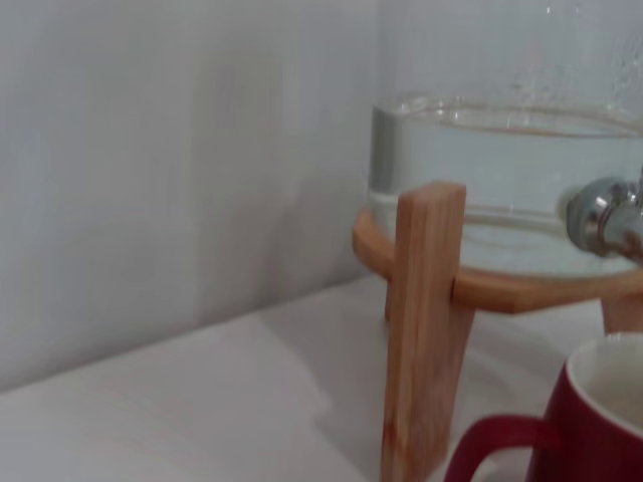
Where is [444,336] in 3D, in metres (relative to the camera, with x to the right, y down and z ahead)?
(0.057, 0.041, 0.271)

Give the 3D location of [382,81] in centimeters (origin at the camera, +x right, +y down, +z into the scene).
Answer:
(5.1, -12.3, 46.6)

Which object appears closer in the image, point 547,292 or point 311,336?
point 547,292

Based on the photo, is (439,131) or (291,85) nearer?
(439,131)

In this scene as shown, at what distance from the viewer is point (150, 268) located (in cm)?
40.2

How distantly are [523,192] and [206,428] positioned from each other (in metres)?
0.20

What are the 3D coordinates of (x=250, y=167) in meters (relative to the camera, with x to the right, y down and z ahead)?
(-0.045, -0.054, 0.427)

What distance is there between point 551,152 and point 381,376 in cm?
17.9

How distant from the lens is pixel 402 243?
0.24 meters

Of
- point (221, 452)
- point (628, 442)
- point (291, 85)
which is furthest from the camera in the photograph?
point (291, 85)

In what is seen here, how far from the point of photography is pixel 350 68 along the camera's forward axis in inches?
17.98

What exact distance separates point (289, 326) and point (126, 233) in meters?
0.13

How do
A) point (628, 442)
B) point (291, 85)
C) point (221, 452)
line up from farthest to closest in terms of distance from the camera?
point (291, 85)
point (221, 452)
point (628, 442)

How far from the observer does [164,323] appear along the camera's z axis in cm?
42.2

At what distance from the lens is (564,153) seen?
26.3 cm

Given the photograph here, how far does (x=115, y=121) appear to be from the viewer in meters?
0.36

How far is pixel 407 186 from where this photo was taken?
298mm

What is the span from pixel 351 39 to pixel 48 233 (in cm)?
24.8

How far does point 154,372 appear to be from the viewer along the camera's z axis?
1.237 feet

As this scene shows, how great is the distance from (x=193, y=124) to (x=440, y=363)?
0.716ft

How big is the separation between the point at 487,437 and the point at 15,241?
0.27m

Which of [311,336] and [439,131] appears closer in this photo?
[439,131]

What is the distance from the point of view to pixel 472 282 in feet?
0.86
